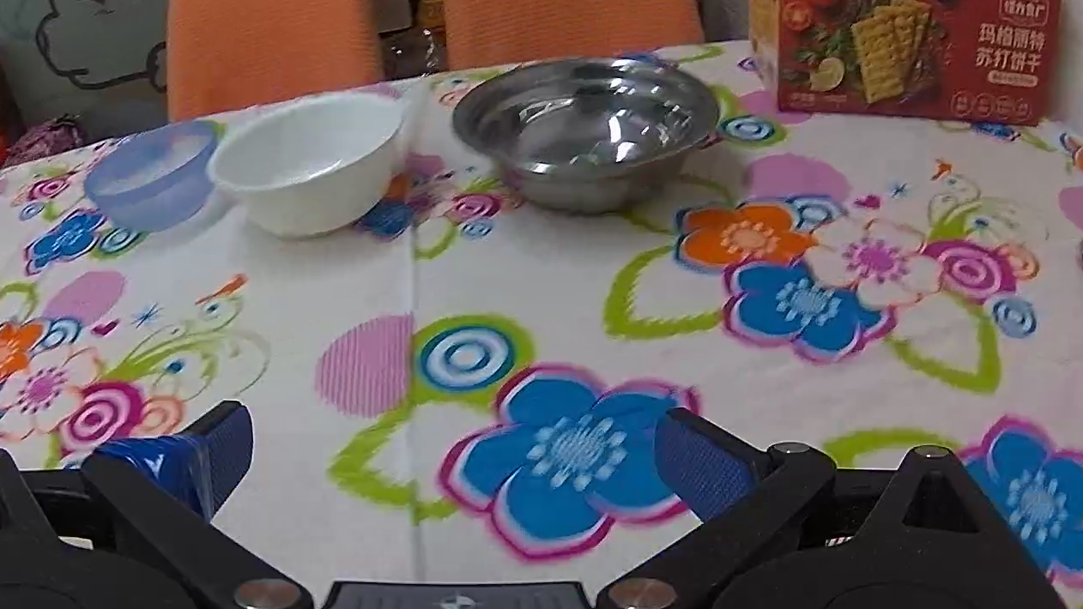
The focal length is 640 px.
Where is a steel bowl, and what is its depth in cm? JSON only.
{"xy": [585, 126], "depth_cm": 36.5}
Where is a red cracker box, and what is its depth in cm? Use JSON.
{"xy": [907, 10], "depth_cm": 31.7}
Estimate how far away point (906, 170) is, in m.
0.311
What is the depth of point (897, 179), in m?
0.306
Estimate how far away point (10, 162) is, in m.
1.306
